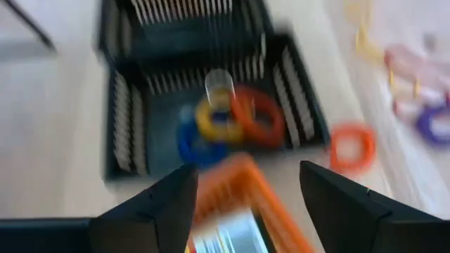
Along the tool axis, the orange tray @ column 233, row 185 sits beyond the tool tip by 3 cm.
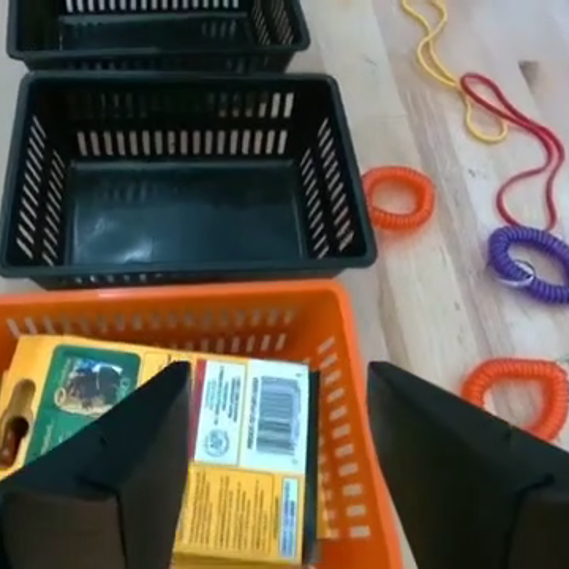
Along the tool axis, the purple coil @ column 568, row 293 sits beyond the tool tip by 15 cm.
